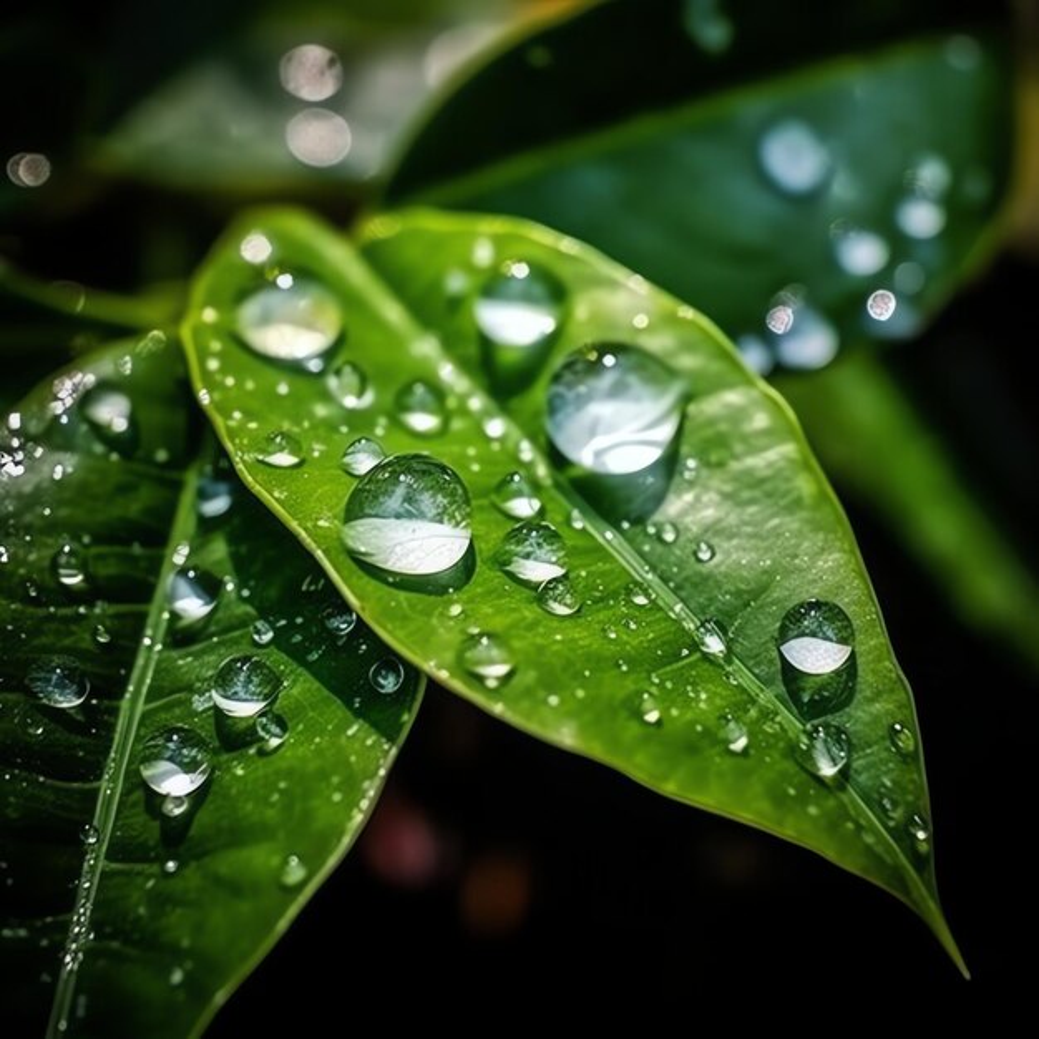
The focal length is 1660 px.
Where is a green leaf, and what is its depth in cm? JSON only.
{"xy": [603, 530], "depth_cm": 7.3}
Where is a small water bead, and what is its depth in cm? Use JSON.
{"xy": [614, 409], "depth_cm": 7.7}
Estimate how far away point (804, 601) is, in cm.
7.0
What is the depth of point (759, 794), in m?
0.064
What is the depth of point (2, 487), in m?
0.076
